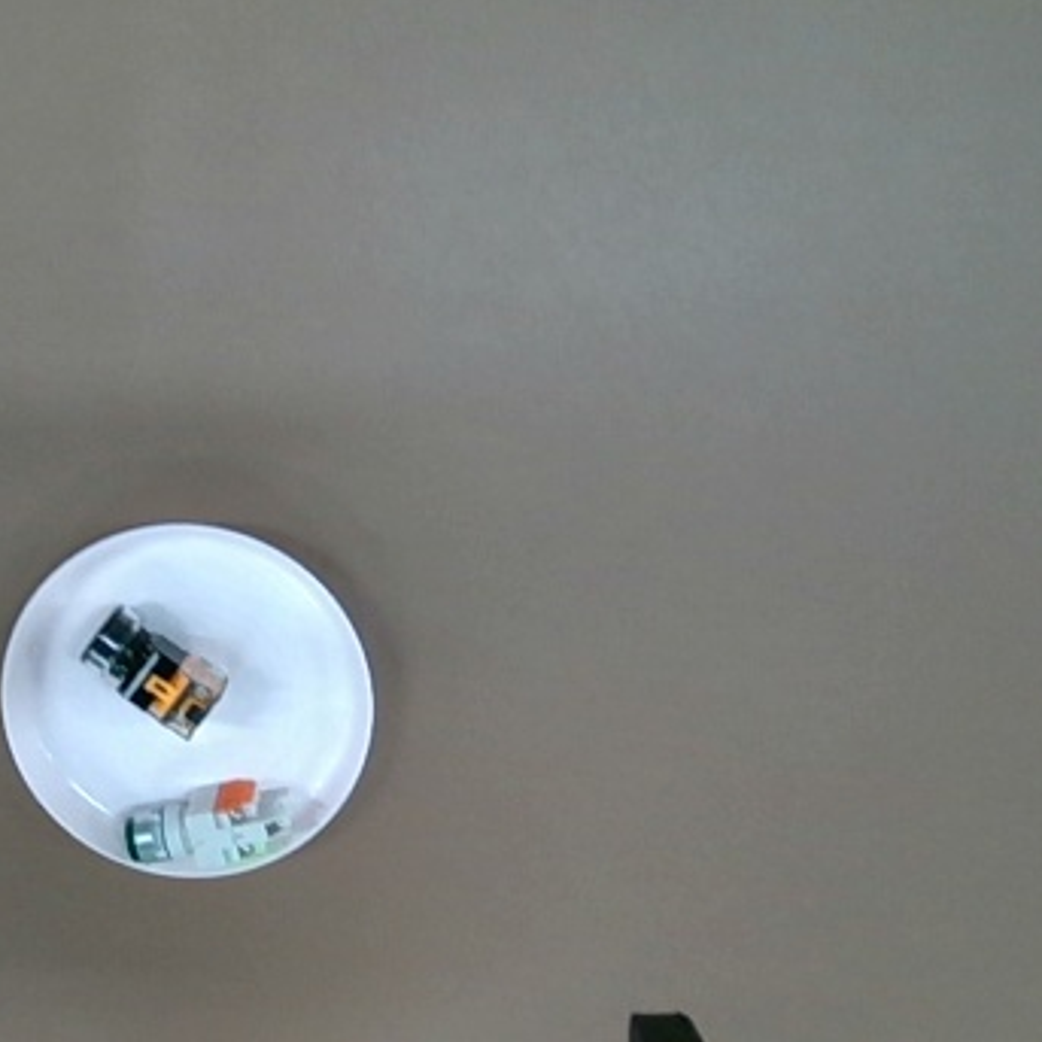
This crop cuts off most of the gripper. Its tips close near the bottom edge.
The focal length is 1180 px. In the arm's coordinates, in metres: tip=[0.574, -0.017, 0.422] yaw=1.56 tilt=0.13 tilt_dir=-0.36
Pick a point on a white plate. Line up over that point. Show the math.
White plate: pixel (226, 593)
Spot straight below the gripper: (367, 530)
Offset right in the image ≈ -0.069 m
Offset up in the image ≈ -0.029 m
Image right, in the arm's axes = (cos(yaw), sin(yaw)) = (cos(1.56), sin(1.56)) = (0.011, 1.000)
Image up, in the arm's axes = (-sin(yaw), cos(yaw)) = (-1.000, 0.011)
Move = offset right × image right + offset up × image up = -0.069 × (0.011, 1.000) + (-0.029) × (-1.000, 0.011) = (0.028, -0.069) m
Target = tip + move = (0.574, -0.017) + (0.028, -0.069) = (0.602, -0.086) m
Length of the move = √(0.028² + (-0.069)²) = 0.074 m
Lined up already (within 0.02 m)? 0.074 ≥ 0.02, so no
